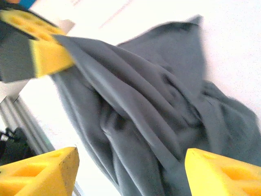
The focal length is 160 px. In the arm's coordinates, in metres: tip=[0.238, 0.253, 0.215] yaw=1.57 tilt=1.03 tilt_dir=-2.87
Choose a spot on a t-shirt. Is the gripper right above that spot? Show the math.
T-shirt: pixel (155, 110)
Where the gripper would land: (182, 174)
Gap right in the image ~ -0.002 m
Gap up in the image ~ 0.058 m
Image right, in the arm's axes = (cos(yaw), sin(yaw)) = (cos(1.57), sin(1.57)) = (0.001, 1.000)
Image up, in the arm's axes = (-sin(yaw), cos(yaw)) = (-1.000, 0.001)
Move = gap right * image right + gap up * image up = -0.002 * (0.001, 1.000) + 0.058 * (-1.000, 0.001) = (-0.058, -0.002) m
Goal = tip + move = (0.238, 0.253) + (-0.058, -0.002) = (0.180, 0.251) m
Length of the move = sqrt((-0.058)**2 + (-0.002)**2) = 0.058 m
Lined up (within 0.02 m)? 0.058 >= 0.02, so no
